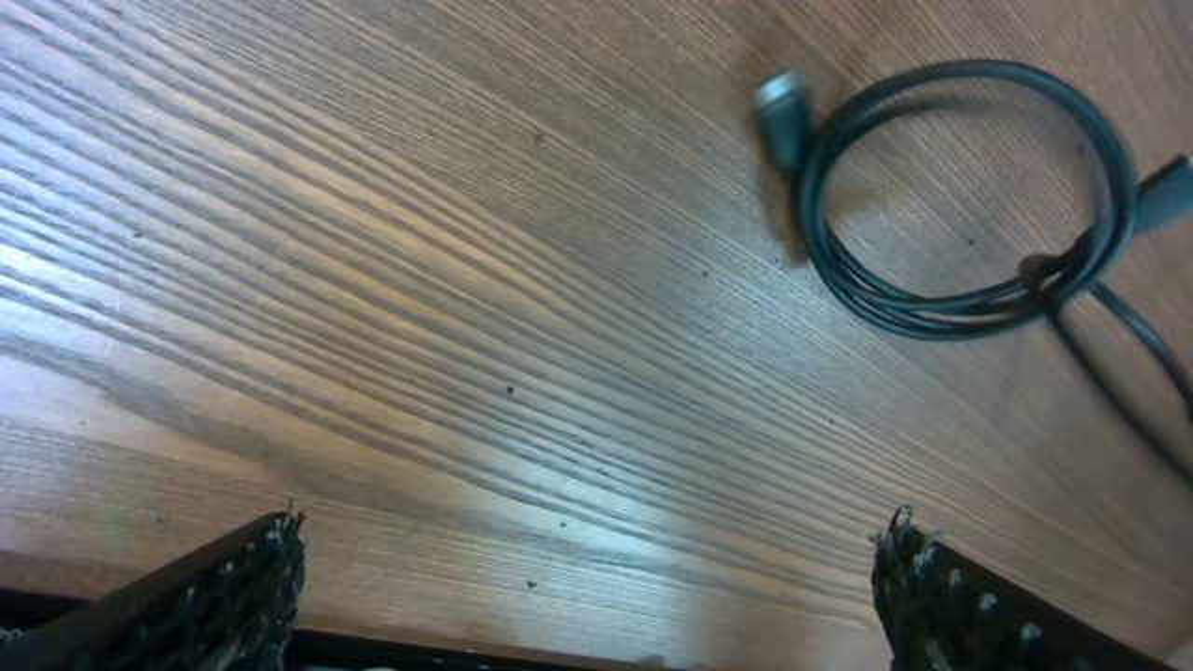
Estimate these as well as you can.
Question: Say the depth of the plug located at (780,95). Reply in plain English.
Answer: About 9.6 in from the camera.

Question: How long is the plug located at (780,95) in reality? Reply in plain English.
Answer: around 1.7 in

